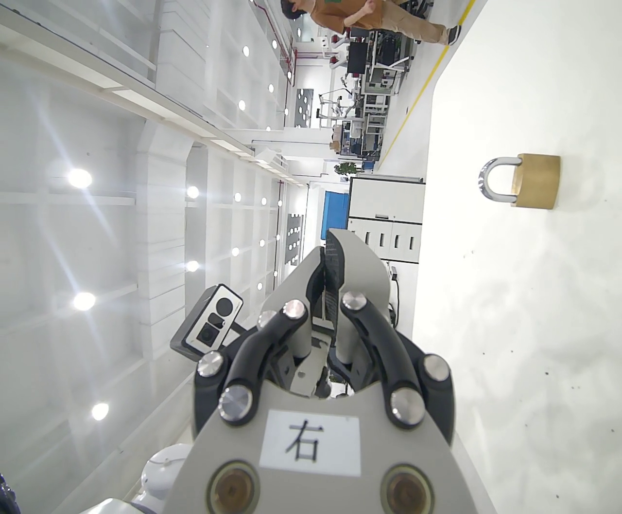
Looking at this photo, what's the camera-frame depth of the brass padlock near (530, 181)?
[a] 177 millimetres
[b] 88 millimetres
[a]

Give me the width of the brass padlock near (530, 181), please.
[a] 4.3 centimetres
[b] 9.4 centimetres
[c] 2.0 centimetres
[a]

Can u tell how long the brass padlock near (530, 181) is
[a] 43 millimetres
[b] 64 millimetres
[b]

